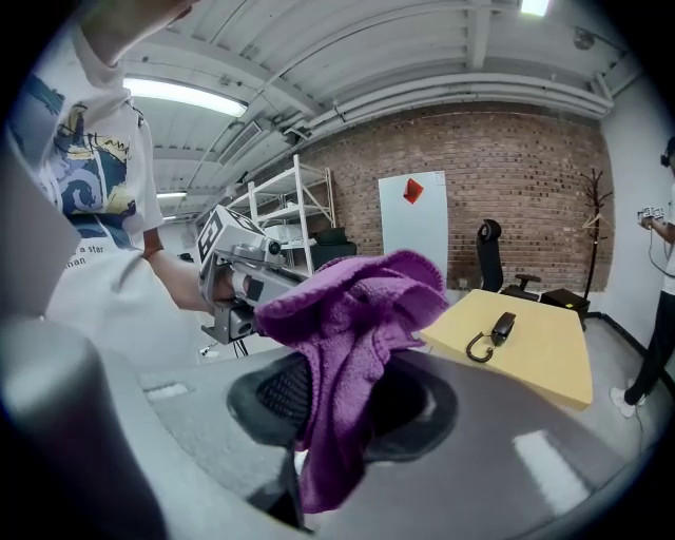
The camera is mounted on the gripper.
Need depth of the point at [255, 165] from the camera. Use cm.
240.9 cm
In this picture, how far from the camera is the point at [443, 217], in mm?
1023 mm
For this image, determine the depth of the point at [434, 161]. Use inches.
54.0 in
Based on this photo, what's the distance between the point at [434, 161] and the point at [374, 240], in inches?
45.0 in
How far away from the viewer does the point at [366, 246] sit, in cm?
203.3 cm
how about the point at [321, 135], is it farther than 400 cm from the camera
no
